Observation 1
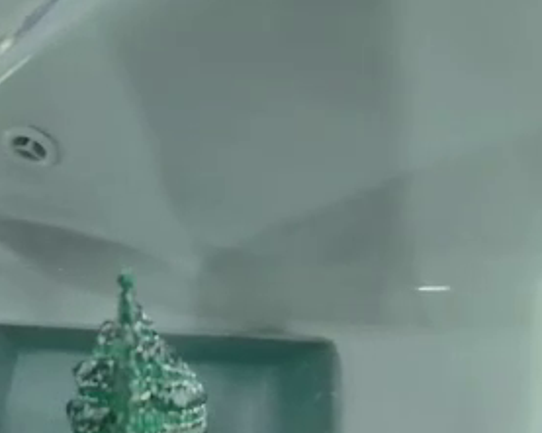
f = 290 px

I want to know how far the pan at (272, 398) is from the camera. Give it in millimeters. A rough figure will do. 148
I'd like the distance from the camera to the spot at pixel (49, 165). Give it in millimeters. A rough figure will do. 122
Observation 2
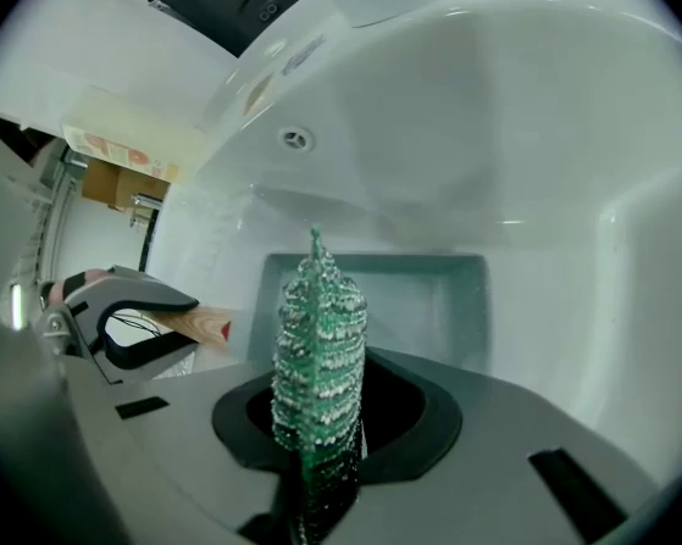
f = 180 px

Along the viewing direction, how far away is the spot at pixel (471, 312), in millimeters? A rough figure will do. 133
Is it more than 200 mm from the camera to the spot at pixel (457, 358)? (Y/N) N
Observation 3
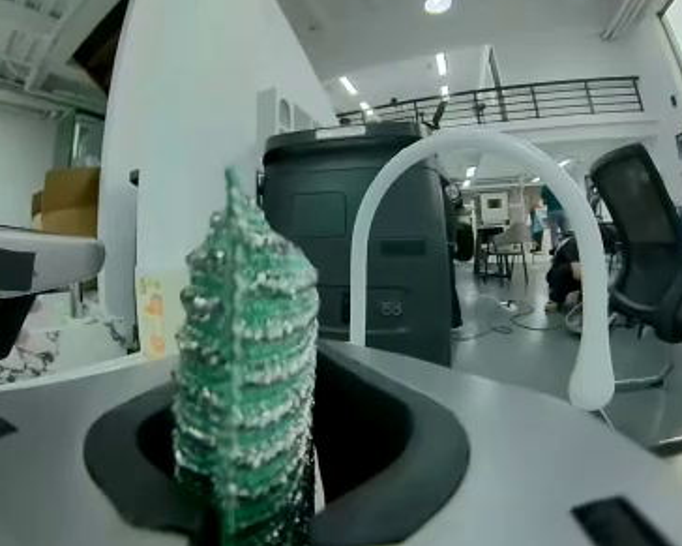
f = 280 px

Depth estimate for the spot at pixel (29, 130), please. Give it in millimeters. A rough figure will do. 1756
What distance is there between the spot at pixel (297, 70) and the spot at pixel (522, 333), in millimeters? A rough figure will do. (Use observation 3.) 3102
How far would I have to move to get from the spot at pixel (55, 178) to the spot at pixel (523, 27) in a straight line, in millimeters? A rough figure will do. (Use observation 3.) 7162
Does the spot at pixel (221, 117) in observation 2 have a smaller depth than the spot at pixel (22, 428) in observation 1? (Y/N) N
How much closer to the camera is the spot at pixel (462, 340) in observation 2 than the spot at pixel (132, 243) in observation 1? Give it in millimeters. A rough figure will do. 42
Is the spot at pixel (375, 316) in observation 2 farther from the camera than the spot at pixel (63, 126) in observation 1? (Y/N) Y
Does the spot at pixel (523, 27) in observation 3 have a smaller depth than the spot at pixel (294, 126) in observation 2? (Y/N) N
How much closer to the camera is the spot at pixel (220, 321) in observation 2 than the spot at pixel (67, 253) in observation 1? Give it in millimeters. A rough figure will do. 25
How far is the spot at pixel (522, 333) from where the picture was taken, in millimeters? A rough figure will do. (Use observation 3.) 2060
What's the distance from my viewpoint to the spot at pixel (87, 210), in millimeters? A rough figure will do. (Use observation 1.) 154
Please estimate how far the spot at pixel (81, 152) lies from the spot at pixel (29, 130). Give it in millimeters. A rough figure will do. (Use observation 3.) 1835
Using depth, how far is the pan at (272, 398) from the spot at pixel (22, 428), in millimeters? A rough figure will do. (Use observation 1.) 156
